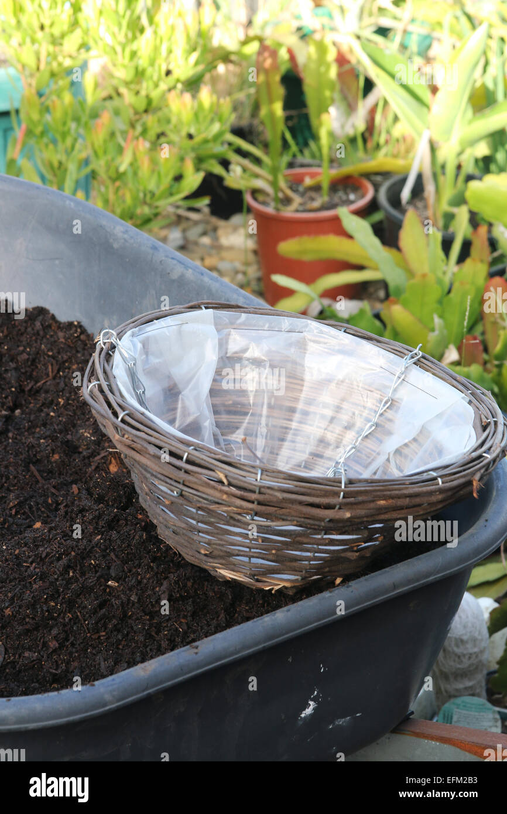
Input: Please report the distance between the lens and the metal wire chain at (x=374, y=419).
Output: Seen from the camera, the metal wire chain at (x=374, y=419) lies at a depth of 107.2 cm.
Input: Please report the distance between the lens and the clear plastic liner in basket.
Output: Seen from the camera, the clear plastic liner in basket lies at a depth of 111.0 cm.
Input: Please report the distance between the lens and the terracotta plant pot at (x=297, y=229).
Output: Seen from the camera, the terracotta plant pot at (x=297, y=229) lies at a depth of 172.8 cm.
